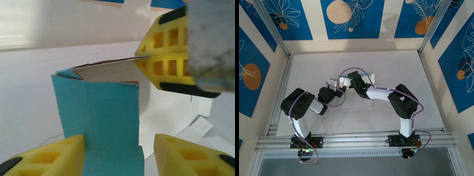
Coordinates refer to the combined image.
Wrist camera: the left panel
(1) How do I reposition the tool tip sideways and up or down so it's aimed at the paper box at (99, 121)? Give it in metres. Format: JSON Use signs: + is right and up.
Solution: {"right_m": -0.012, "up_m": 0.021}
